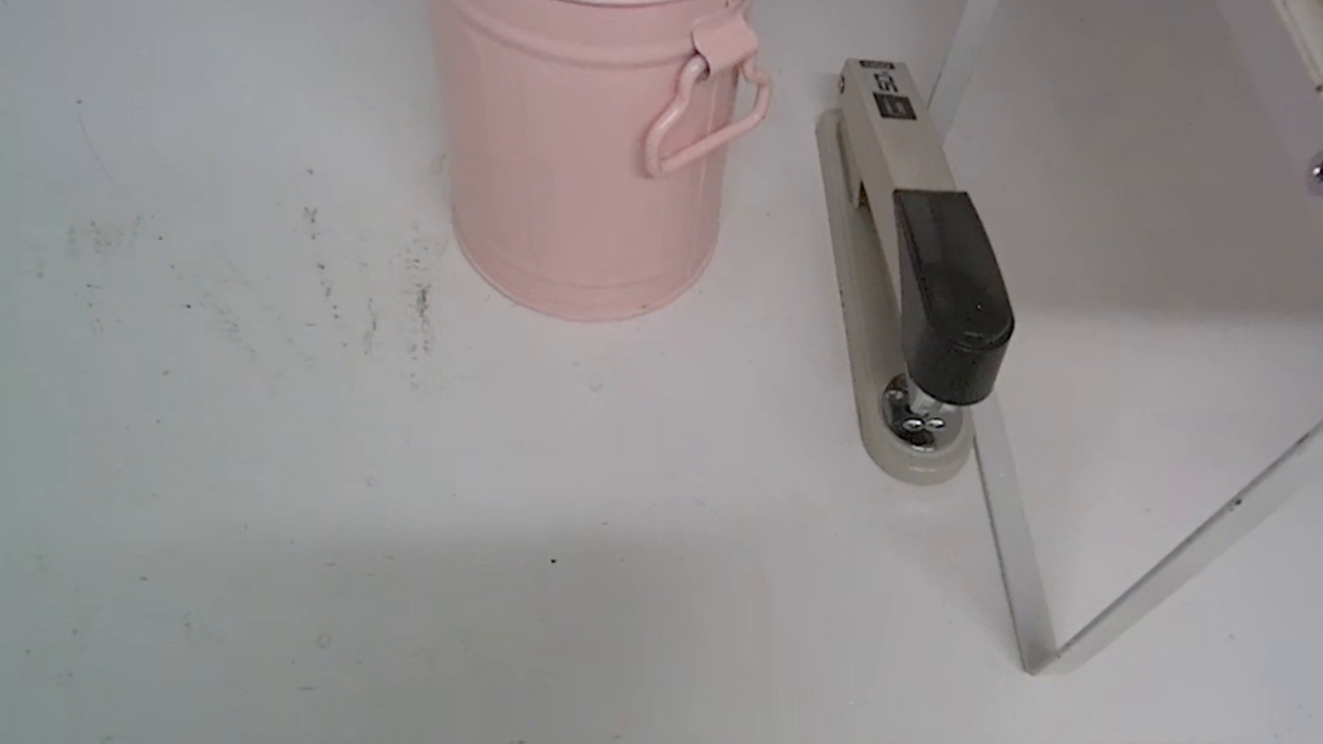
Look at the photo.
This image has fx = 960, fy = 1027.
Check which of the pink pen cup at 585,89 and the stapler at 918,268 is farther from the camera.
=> stapler
